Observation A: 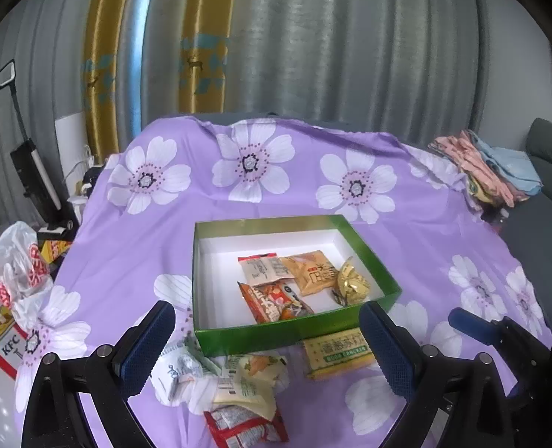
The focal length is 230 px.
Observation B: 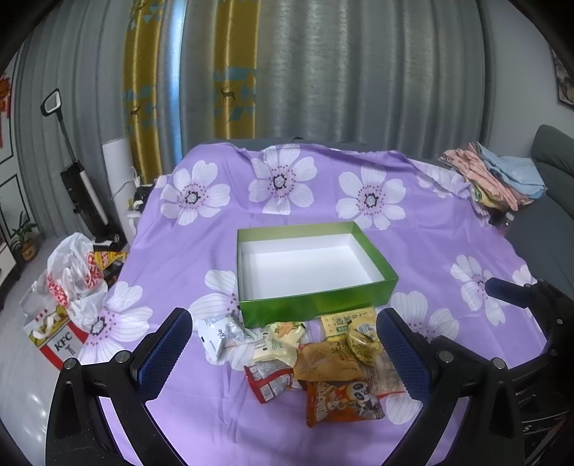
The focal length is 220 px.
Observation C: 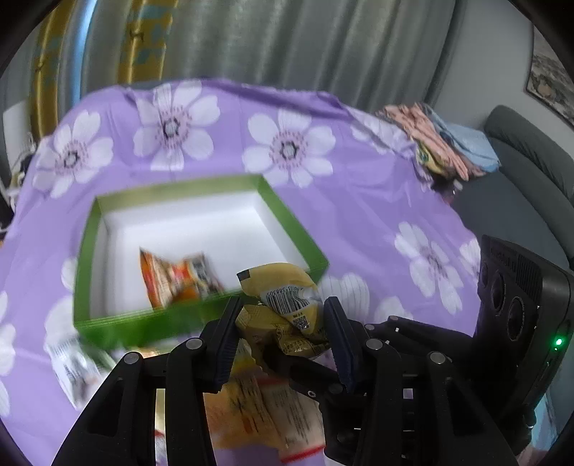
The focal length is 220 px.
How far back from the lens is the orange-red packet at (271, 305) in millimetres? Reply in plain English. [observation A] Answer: From where the picture was taken, the orange-red packet at (271, 305) is about 266 millimeters away.
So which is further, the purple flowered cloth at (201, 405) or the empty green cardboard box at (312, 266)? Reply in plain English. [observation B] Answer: Given the purple flowered cloth at (201, 405) and the empty green cardboard box at (312, 266), the farther one from the lens is the empty green cardboard box.
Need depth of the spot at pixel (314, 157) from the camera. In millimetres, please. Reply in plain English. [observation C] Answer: Relative to the camera, the spot at pixel (314, 157) sits at a depth of 535 millimeters.
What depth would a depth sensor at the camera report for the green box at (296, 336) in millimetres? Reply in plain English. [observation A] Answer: From the lens, the green box at (296, 336) is about 250 millimeters away.
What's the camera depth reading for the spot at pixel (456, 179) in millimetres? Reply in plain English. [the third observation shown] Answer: The z-distance from the camera to the spot at pixel (456, 179) is 587 millimeters.
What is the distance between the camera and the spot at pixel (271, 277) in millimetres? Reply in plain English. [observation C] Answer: In camera coordinates, the spot at pixel (271, 277) has a depth of 124 millimeters.
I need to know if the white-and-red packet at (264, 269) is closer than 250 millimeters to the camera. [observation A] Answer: No.
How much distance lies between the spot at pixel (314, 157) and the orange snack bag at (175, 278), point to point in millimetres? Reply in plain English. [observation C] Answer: The estimated distance from the orange snack bag at (175, 278) to the spot at pixel (314, 157) is 457 millimeters.
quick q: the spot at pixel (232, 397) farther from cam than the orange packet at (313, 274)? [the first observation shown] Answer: No.
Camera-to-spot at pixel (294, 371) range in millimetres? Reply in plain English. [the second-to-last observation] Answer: The z-distance from the camera to the spot at pixel (294, 371) is 250 millimeters.
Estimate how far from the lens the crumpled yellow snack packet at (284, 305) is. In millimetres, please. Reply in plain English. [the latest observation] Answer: The range from the camera to the crumpled yellow snack packet at (284, 305) is 117 millimeters.
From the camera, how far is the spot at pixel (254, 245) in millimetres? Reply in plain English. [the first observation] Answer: The distance between the lens and the spot at pixel (254, 245) is 408 millimeters.
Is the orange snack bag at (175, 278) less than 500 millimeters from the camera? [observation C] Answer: Yes.
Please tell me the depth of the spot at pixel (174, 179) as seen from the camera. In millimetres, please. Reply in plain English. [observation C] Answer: Seen from the camera, the spot at pixel (174, 179) lies at a depth of 402 millimeters.
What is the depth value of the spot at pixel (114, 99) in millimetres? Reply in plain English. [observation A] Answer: In camera coordinates, the spot at pixel (114, 99) has a depth of 735 millimeters.
